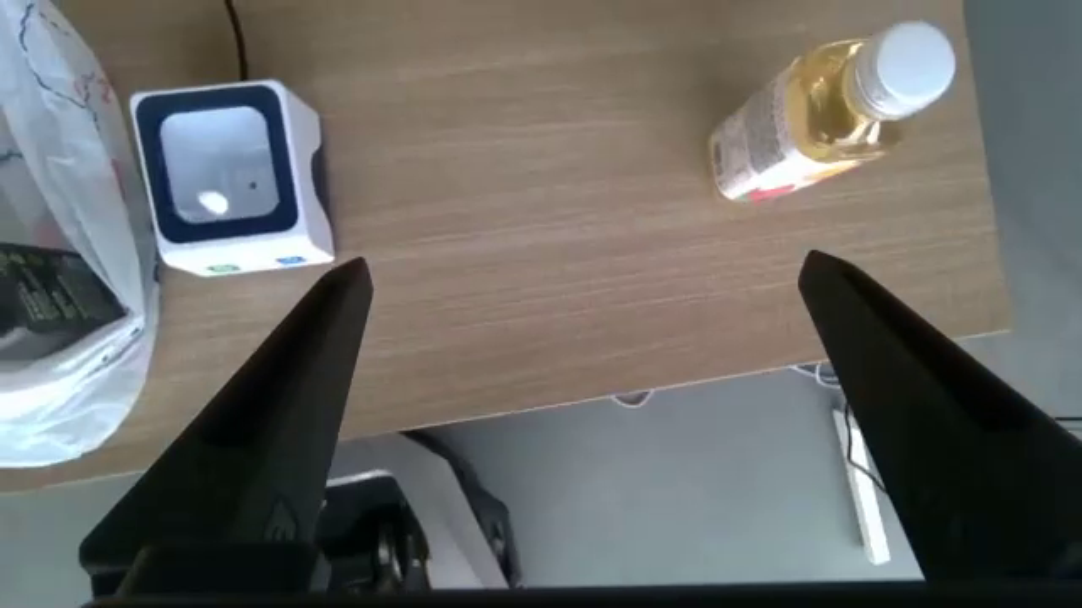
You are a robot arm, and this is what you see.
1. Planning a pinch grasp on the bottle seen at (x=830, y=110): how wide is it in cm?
6.5 cm
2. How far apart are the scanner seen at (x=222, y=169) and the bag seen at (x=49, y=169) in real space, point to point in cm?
9.2 cm
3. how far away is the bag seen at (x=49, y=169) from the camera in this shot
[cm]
31.9 cm
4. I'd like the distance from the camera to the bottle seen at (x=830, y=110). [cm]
27.8 cm
